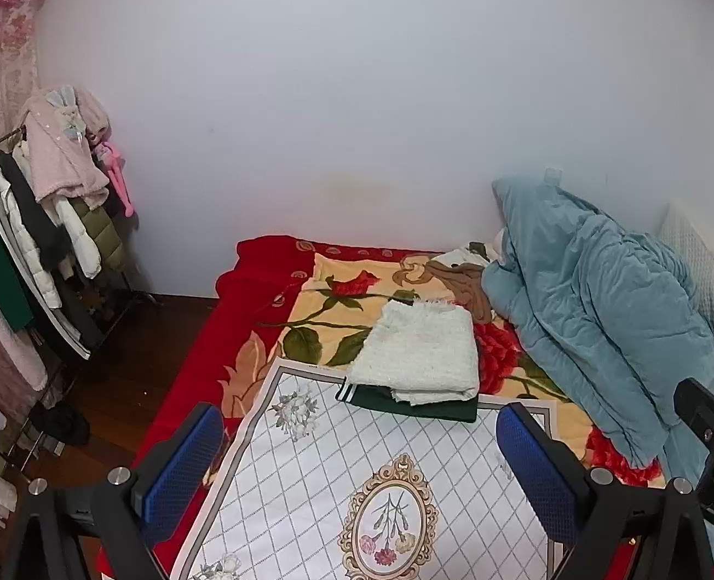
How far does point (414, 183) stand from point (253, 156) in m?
0.639

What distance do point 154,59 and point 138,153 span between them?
1.505ft

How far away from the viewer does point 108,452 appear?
1.075m

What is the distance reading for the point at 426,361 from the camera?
0.747 metres

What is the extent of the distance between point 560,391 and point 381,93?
111.5cm

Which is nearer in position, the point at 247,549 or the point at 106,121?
the point at 247,549

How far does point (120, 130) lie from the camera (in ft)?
3.776

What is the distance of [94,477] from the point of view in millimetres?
966

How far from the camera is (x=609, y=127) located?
90.0 cm

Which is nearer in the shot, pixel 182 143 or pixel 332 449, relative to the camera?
pixel 332 449

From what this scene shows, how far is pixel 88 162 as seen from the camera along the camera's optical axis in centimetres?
101.3

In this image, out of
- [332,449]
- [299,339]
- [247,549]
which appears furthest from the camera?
[299,339]

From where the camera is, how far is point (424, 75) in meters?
0.965

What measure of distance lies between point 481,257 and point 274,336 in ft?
2.643

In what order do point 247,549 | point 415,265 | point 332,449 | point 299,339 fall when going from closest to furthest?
point 247,549
point 332,449
point 299,339
point 415,265

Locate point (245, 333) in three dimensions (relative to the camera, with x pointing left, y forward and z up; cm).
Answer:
(35.7, 103.7, -13.6)

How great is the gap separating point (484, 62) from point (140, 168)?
1.511 metres

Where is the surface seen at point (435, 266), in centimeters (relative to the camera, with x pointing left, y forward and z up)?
(-30.1, 127.6, 8.9)

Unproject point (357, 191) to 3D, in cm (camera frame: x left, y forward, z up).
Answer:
(-0.4, 128.6, 38.2)

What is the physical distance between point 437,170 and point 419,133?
15.5 centimetres

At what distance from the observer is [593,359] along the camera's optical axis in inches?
28.98

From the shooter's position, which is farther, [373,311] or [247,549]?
[373,311]

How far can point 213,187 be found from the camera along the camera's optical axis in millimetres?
1340
